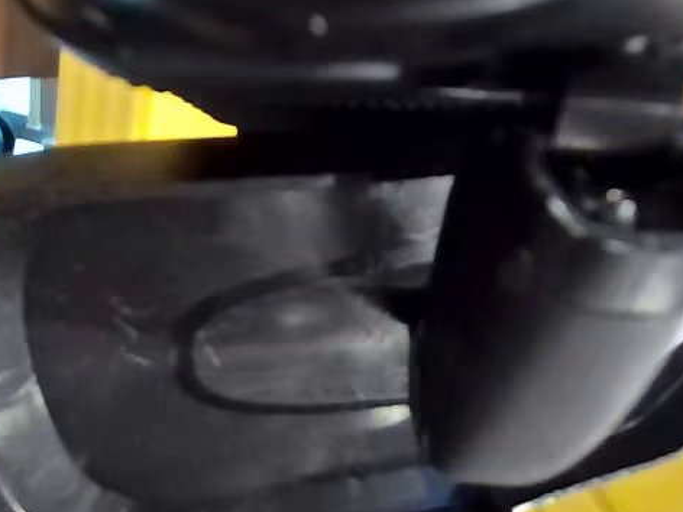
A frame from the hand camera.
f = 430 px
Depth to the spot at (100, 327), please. The spot at (100, 327) appears at a camera distance of 4.0 inches.
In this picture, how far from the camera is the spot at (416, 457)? The spot at (416, 457) sits 5.3 inches from the camera.
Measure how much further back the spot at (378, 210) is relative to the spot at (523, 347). The range offset of the spot at (378, 210) beyond the spot at (523, 347) is 1.3 inches.
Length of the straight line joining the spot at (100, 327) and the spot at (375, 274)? The Euclidean distance from the spot at (100, 327) to the spot at (375, 274) measures 2.6 inches.
